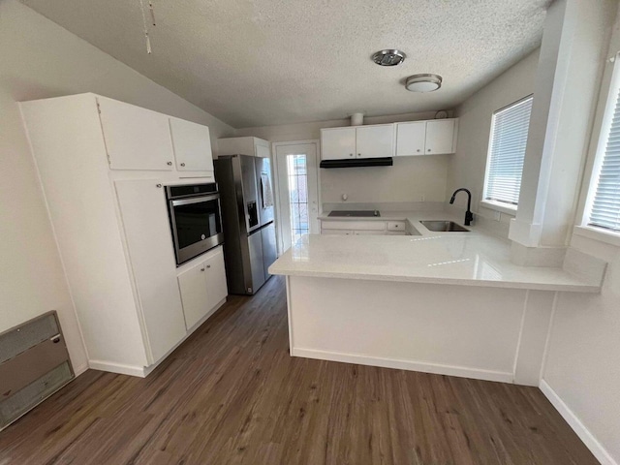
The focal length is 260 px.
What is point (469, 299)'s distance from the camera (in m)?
1.71

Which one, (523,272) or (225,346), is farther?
(225,346)

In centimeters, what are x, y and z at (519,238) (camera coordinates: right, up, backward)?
(131, -4, -160)

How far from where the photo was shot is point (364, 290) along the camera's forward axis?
73.1 inches

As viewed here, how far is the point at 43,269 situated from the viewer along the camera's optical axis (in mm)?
1747

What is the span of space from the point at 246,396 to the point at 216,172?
2280 millimetres

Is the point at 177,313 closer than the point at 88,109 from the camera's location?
No

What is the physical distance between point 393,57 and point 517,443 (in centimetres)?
259

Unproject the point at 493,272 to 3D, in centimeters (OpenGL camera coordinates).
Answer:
(106, -23, -147)

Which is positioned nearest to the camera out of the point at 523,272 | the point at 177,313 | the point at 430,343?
the point at 523,272

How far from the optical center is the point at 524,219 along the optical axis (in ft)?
5.22

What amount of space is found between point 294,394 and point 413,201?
3.14m

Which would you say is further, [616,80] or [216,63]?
[216,63]

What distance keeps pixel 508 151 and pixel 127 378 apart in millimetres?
3563

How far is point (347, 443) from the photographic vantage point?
1396mm

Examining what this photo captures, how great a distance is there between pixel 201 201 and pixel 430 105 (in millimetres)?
3041

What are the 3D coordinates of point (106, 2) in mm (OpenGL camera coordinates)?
(-1236, 1394, -1551)

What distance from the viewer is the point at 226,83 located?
259cm

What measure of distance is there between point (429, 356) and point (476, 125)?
246cm

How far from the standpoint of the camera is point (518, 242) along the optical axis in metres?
1.61

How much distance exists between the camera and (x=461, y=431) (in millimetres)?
1438

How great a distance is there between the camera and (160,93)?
103 inches

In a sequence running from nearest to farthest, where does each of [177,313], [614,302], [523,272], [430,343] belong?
[614,302]
[523,272]
[430,343]
[177,313]
